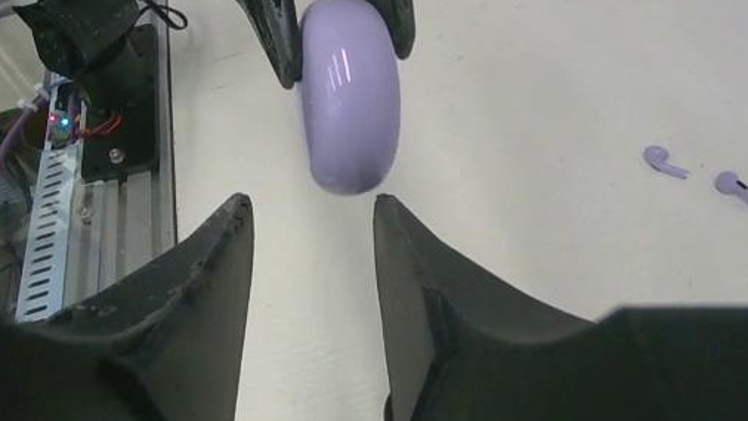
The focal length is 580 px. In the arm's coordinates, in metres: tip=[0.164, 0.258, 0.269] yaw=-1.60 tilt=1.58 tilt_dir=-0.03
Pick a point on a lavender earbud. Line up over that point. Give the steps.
Lavender earbud: pixel (654, 155)
Spot straight below the gripper: (314, 205)
Offset right in the picture ≈ 0.211 m
Offset up in the picture ≈ 0.179 m
Picture right, in the arm's axes = (cos(yaw), sin(yaw)) = (cos(-1.60), sin(-1.60)) = (-0.029, -1.000)
Picture up, in the arm's axes = (-sin(yaw), cos(yaw)) = (1.000, -0.029)
Move = offset right * picture right + offset up * picture up = 0.211 * (-0.029, -1.000) + 0.179 * (1.000, -0.029) = (0.173, -0.216) m
New position = tip + move = (0.164, 0.258) + (0.173, -0.216) = (0.337, 0.042) m
Length of the move = sqrt(0.173^2 + (-0.216)^2) = 0.277 m
Lined up before the move (within 0.02 m)? 0.277 >= 0.02, so no
